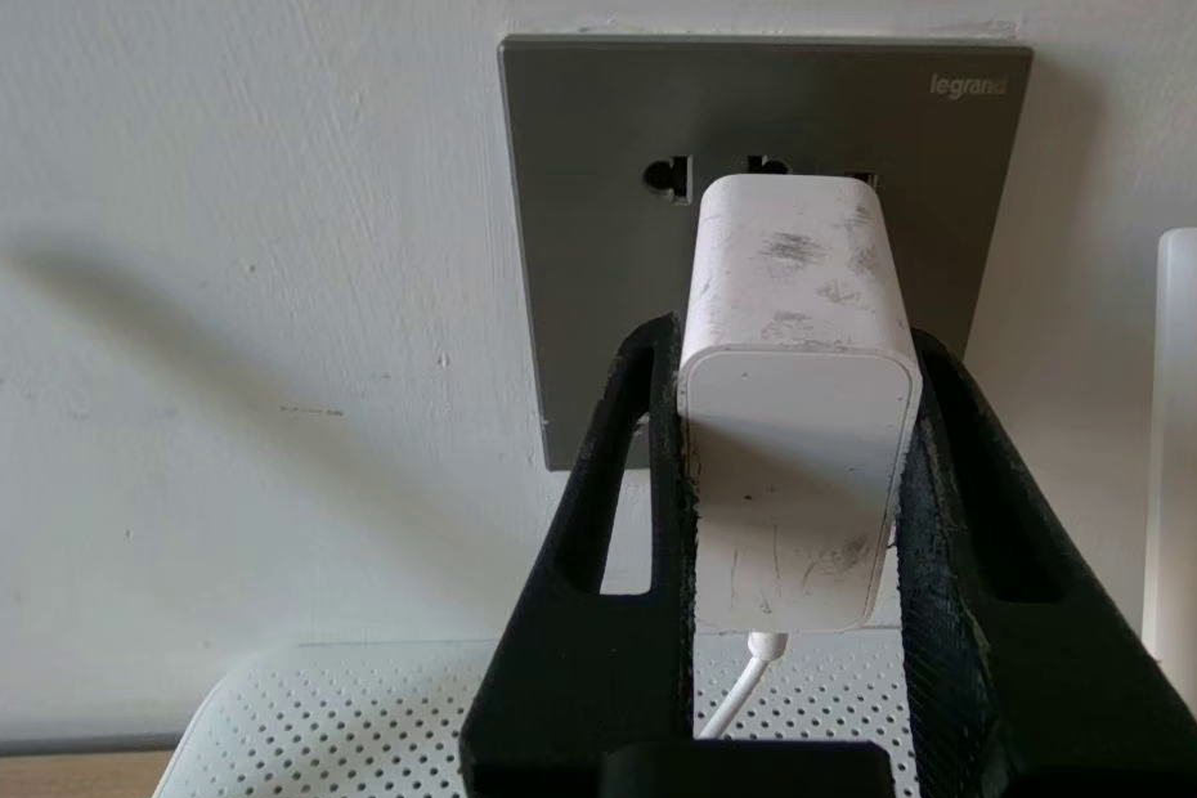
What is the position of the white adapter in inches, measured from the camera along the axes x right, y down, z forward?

(0.4, 0.2, 4.1)

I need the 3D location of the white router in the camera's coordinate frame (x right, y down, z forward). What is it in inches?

(-3.5, 3.2, 7.6)

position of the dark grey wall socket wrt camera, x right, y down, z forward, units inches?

(-0.8, -1.1, 6.0)

